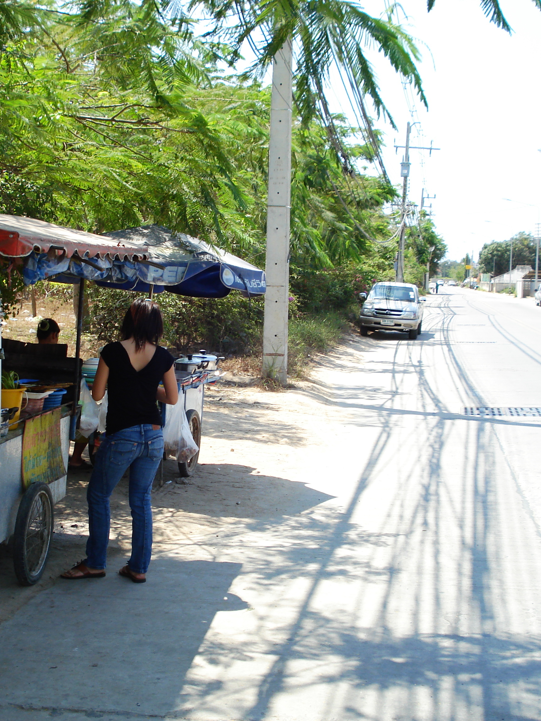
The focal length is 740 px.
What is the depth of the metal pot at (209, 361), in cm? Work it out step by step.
Edge pixels: (190, 357), (224, 359)
Physical size ≈ 36.6 cm
Size in the image = √((224 - 190)² + (359 - 357)²) = 34 px
Distance from the camera = focal length × physical size / size in the image = 740 × 36.6 / 34 = 796.6 cm
